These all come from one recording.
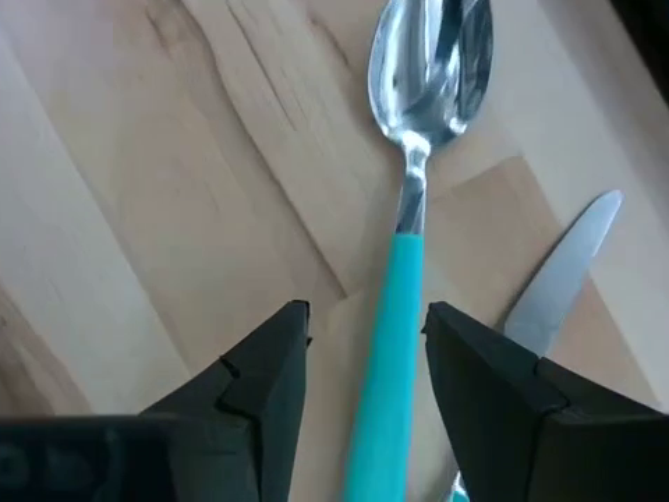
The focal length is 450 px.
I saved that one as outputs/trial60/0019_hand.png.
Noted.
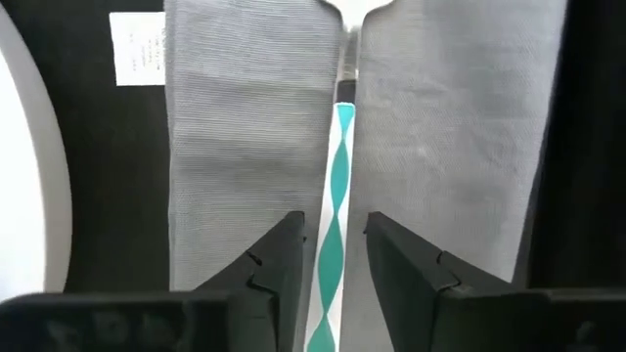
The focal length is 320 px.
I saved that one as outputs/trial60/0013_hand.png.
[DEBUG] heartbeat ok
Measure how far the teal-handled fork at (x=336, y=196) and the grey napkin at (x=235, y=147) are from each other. 3.7 centimeters
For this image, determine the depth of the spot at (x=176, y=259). 11.6 centimeters
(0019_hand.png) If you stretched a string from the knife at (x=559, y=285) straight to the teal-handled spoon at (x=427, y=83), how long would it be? 8.2 centimeters
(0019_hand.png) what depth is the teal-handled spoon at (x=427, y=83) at 14.6 centimeters
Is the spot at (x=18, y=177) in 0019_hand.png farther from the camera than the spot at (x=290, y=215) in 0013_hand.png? yes
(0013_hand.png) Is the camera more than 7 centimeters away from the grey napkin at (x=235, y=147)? yes
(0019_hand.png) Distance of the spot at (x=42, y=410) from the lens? 14.7 centimeters
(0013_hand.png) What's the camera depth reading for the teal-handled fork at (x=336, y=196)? 10.5 centimeters
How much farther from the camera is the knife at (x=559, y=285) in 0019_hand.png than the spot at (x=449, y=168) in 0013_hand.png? 5.7 centimeters
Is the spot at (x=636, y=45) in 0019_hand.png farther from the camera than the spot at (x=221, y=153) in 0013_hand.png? yes
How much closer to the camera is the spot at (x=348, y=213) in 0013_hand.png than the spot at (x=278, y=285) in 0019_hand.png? 4.8 centimeters
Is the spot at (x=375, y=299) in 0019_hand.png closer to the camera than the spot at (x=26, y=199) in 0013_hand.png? no
